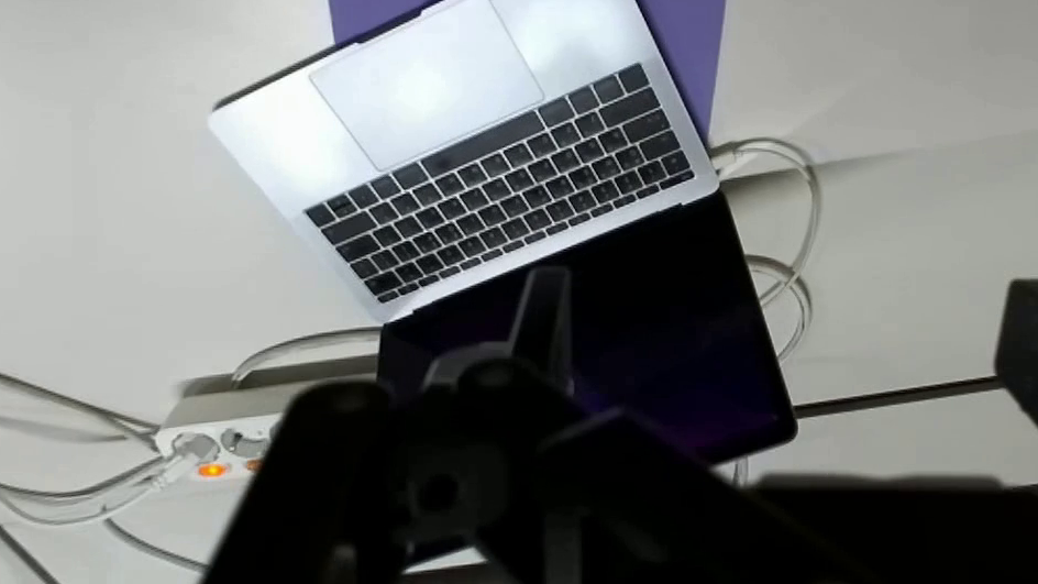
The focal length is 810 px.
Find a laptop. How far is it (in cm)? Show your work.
Location: (475, 139)
Opposite edges: (293, 227), (660, 56)
Span in pixels = sqrt((660 - 293)^2 + (227 - 56)^2) = 405 px
Actual span: about 30.5 cm
Depth = focal length * actual span / span in pixels = 810 * 30.5 / 405 = 61.0 cm
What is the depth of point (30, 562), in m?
0.813
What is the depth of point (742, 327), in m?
0.527
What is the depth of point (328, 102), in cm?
55.7
